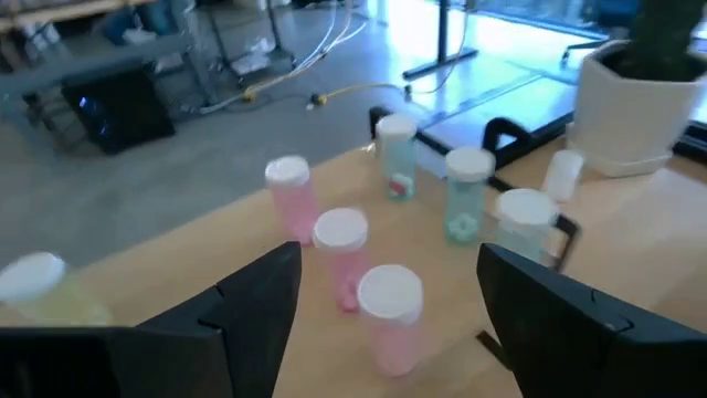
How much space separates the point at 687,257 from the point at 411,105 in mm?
2265

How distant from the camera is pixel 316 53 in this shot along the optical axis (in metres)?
3.473

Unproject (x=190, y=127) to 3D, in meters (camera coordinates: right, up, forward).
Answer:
(-1.215, 0.545, 2.601)

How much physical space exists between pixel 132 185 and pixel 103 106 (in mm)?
643

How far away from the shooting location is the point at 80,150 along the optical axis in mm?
2494

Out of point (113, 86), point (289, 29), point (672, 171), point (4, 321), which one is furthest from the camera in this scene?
point (289, 29)

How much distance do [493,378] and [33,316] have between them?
33.0 centimetres

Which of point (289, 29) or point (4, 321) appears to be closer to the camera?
point (4, 321)

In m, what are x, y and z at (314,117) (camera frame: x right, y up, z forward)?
(-0.299, 0.595, 2.519)

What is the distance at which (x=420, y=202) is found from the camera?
10.89 inches

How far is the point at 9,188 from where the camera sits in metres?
2.203

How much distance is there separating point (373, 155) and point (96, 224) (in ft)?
6.769

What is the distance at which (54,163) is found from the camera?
239.1 centimetres

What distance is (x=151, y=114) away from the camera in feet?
8.014

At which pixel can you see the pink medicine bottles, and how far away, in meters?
(386, 315), 0.139 meters

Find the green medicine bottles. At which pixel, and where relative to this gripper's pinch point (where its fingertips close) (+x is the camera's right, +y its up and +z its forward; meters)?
(464, 199), offset (0.055, 0.021, 0.107)

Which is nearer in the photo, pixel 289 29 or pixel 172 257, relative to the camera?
pixel 172 257

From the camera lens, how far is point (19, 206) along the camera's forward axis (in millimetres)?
2047

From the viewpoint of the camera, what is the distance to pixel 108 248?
1708mm
